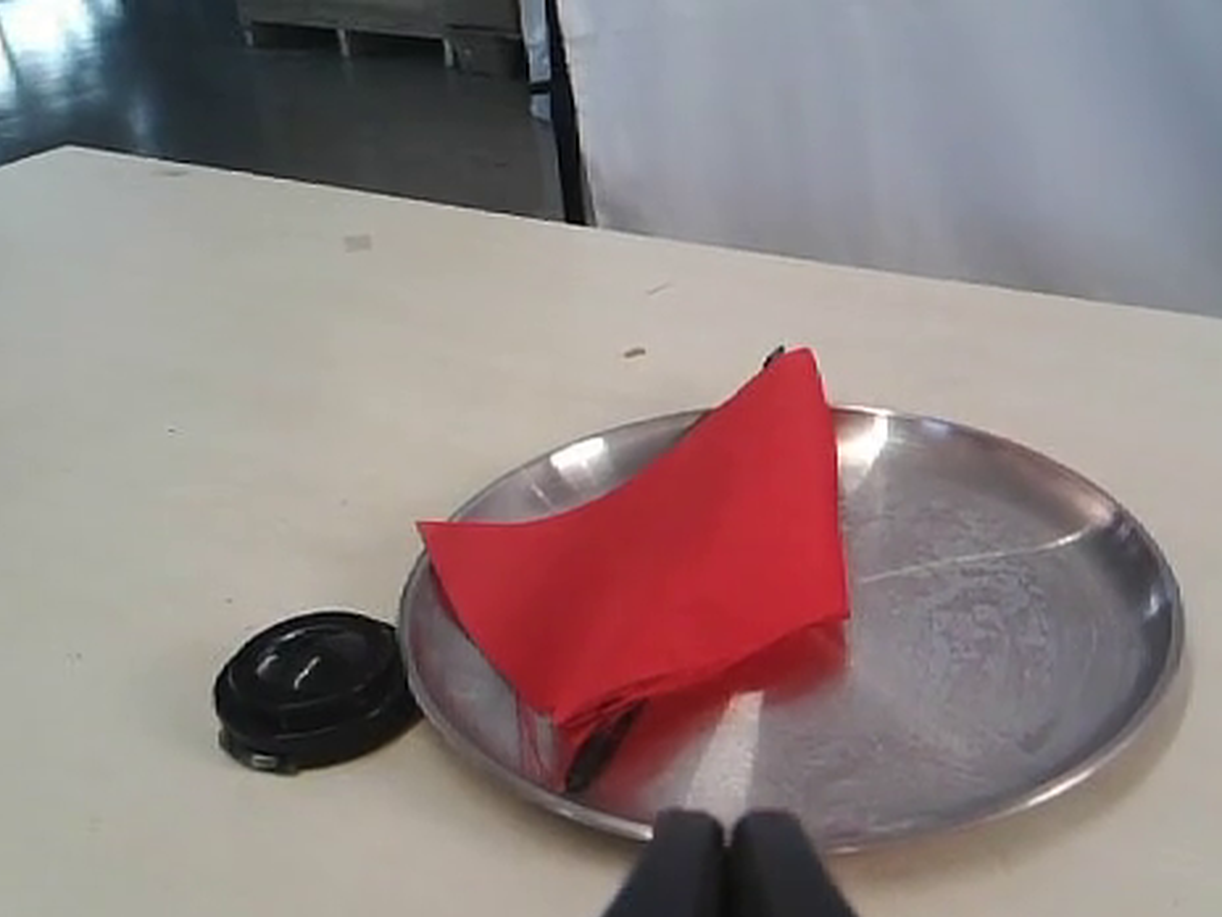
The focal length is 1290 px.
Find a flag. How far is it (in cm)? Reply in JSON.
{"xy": [657, 559], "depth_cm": 45.2}
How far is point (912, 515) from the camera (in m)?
0.505
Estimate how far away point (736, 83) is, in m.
1.200
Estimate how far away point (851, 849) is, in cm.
35.5
